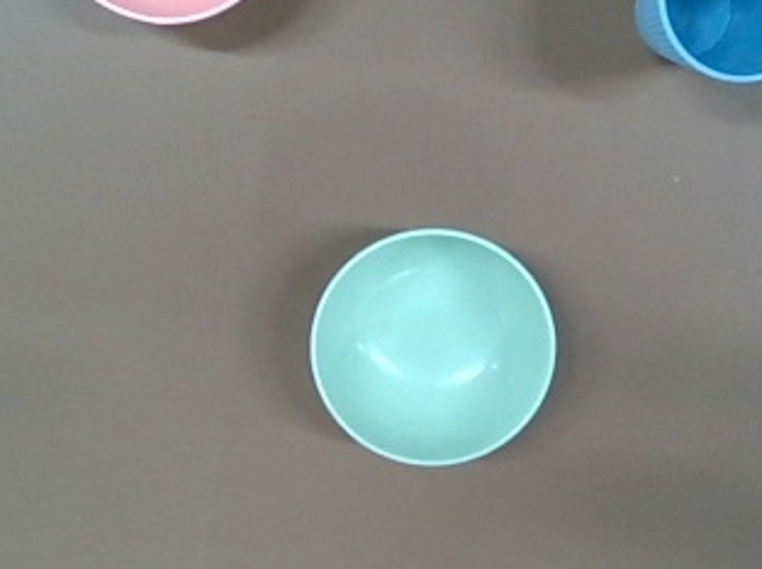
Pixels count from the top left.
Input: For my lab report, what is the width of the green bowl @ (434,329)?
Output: 13.7 cm
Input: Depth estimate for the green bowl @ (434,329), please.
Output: 57.2 cm
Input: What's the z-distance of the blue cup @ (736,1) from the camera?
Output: 52.7 cm
